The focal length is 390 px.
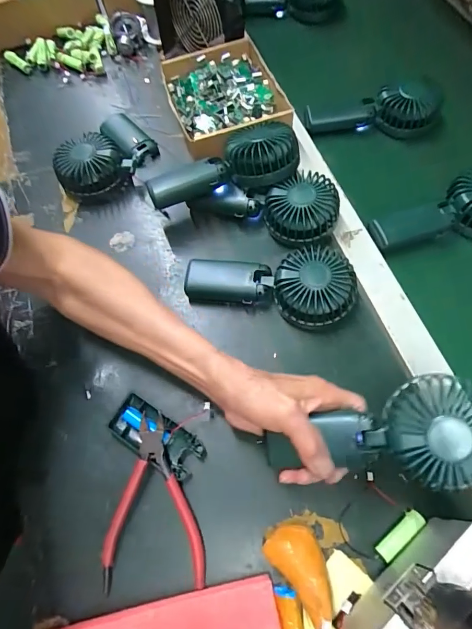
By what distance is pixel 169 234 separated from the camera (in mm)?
497

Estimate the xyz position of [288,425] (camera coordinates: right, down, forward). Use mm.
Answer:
(42, 87, 305)

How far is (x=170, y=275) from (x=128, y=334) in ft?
0.382

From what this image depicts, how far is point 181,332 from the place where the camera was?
357 millimetres

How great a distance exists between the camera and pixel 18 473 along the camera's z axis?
1.237 ft

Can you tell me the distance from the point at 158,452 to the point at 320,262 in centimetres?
24.9

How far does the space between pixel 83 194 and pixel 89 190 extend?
1.0 centimetres

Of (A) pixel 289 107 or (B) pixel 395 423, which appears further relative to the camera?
(A) pixel 289 107

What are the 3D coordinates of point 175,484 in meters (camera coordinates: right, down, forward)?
(-0.055, 0.155, 0.354)

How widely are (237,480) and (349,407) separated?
28.5 cm

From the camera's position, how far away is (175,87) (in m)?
0.539

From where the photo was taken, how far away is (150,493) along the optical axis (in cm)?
36.8

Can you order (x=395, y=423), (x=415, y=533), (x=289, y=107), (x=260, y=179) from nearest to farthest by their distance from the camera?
(x=395, y=423)
(x=415, y=533)
(x=260, y=179)
(x=289, y=107)

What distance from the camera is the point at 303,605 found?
31.3cm

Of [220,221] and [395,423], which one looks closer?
[395,423]

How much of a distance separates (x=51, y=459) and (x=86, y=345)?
0.120m

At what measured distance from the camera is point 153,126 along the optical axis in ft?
1.855

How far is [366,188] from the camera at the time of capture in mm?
634

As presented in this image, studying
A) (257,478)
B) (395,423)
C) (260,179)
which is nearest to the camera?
(395,423)

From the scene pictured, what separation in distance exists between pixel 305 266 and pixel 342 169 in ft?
0.939

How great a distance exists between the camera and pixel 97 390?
0.409 metres

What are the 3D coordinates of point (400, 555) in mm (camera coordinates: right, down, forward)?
(141, 207, 334)

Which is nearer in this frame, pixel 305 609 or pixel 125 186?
pixel 305 609
